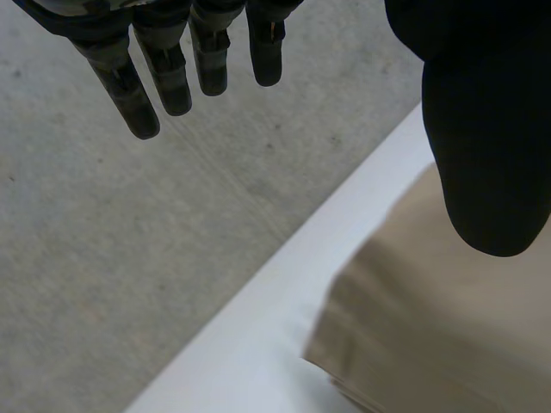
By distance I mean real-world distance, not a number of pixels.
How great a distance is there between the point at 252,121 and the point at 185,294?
0.330 meters

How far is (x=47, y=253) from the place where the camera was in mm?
511

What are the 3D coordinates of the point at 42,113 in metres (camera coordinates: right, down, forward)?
(-0.361, -0.149, 0.517)

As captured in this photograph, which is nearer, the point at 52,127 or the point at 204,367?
the point at 204,367

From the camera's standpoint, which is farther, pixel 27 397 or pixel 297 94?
pixel 297 94

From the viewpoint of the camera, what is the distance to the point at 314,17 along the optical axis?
0.672m

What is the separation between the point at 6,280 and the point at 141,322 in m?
0.203

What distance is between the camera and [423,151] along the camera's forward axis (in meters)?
0.486

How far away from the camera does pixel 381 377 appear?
0.218 meters

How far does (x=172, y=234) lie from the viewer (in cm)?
57.0

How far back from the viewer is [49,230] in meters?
0.513

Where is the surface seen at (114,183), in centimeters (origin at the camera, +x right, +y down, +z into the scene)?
(-26.2, -4.2, 54.5)

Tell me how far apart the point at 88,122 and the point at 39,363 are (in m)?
0.376

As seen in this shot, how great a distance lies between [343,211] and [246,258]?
0.197 meters

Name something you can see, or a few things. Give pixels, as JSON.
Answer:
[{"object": "tan cloth", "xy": [430, 319]}]

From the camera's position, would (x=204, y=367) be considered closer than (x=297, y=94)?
Yes

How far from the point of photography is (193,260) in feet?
1.900

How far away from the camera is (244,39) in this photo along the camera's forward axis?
24.52 inches
